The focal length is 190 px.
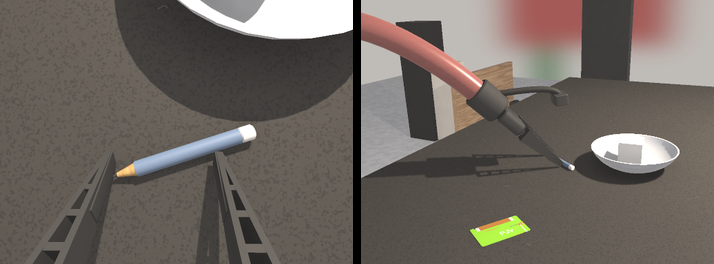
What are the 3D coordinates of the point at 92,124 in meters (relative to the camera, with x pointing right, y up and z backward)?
(-0.061, 0.005, -0.140)

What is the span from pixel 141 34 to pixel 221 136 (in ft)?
0.32

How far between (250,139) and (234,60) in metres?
0.06

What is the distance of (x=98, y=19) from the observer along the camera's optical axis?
0.15m

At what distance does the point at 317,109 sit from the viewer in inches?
5.50

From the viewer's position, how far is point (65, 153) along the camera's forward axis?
138mm

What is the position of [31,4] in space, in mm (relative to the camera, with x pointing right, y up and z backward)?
(-112, 99, -150)

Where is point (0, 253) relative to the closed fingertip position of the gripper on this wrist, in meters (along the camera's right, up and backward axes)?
(-0.111, -0.065, -0.001)

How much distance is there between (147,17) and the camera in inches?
5.84

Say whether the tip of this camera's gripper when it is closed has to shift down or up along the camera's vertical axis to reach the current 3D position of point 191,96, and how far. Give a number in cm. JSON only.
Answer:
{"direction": "up", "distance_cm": 4.3}

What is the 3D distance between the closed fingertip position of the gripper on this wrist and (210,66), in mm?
75

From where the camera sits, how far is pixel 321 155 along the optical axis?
5.37 inches

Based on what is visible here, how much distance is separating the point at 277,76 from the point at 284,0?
0.189 feet

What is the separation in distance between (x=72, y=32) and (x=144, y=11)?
2.24 inches

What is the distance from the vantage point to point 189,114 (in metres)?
0.14

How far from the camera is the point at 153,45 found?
0.479 feet

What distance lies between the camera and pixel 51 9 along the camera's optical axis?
0.15m

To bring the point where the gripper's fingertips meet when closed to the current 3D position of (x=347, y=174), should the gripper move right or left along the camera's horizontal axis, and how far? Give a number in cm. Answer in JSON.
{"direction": "right", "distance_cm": 12.7}

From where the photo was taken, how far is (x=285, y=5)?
14.3 centimetres

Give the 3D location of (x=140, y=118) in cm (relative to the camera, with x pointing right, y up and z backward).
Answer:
(-2.6, 0.9, -14.0)

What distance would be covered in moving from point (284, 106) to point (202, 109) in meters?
0.06

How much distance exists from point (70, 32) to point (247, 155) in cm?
16.0
